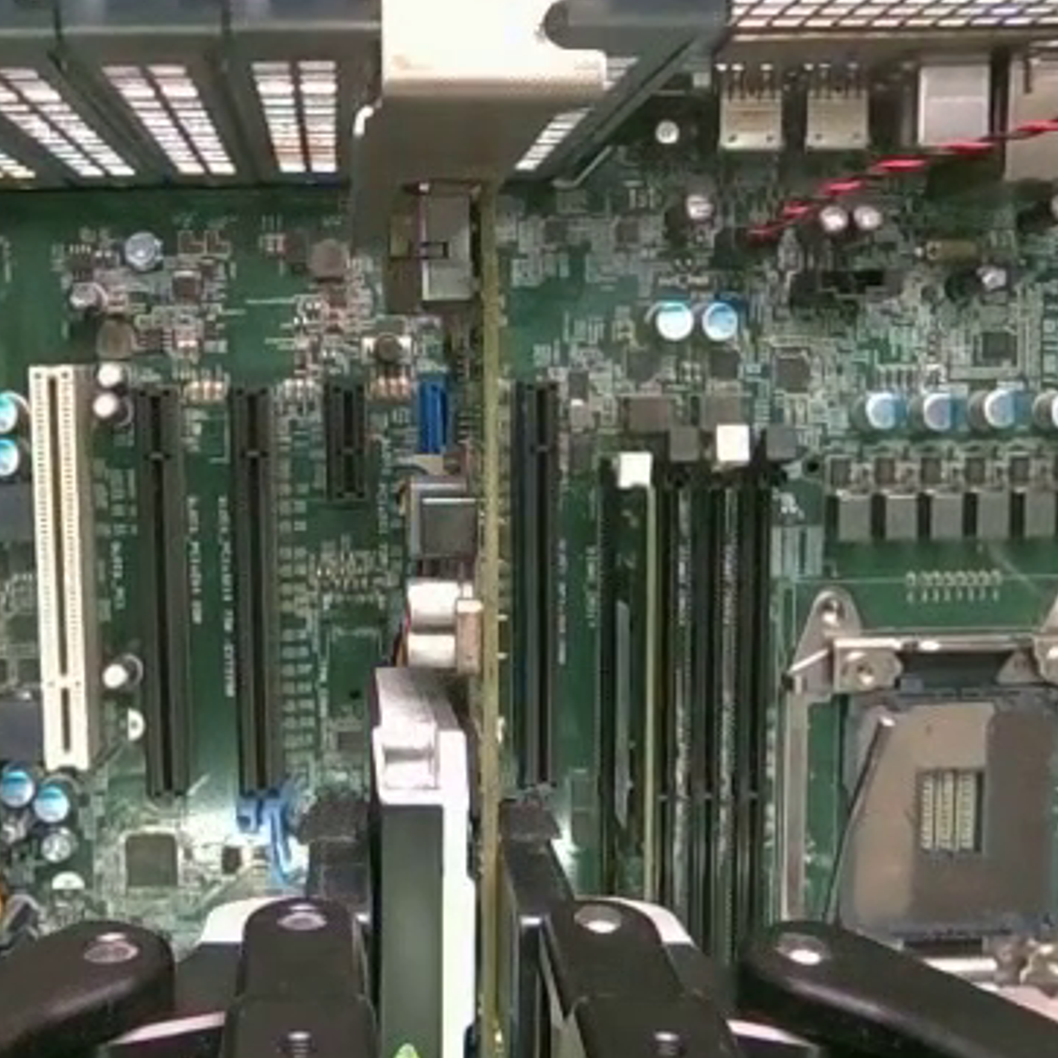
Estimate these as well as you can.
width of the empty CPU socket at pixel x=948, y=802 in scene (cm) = 4.6
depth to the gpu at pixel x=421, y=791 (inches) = 5.3
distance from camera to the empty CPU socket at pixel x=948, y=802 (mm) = 261
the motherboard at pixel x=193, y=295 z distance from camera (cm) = 24.9
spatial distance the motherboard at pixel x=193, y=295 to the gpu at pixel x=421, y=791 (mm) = 145
